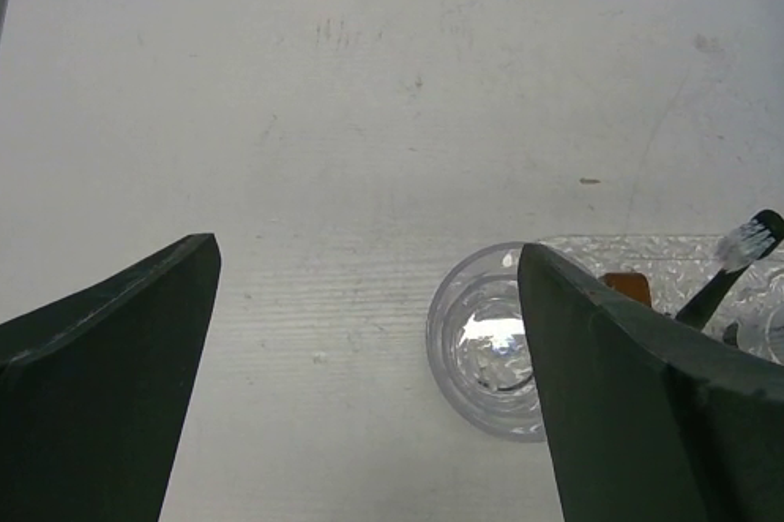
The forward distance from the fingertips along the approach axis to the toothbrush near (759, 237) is 2 centimeters.
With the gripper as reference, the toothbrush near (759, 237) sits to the right.
